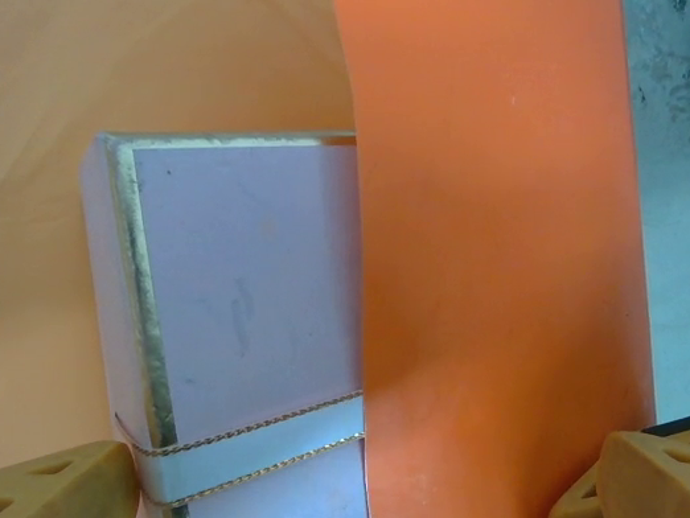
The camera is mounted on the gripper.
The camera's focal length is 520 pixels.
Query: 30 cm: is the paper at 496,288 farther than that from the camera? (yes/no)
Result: no
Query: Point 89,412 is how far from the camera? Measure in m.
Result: 0.141 m
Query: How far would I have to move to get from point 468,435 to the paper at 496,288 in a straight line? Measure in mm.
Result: 35 mm
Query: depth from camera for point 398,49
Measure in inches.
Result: 4.4 in
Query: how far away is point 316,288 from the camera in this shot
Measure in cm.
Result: 9.8 cm
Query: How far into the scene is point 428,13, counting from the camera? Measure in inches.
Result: 4.5 in
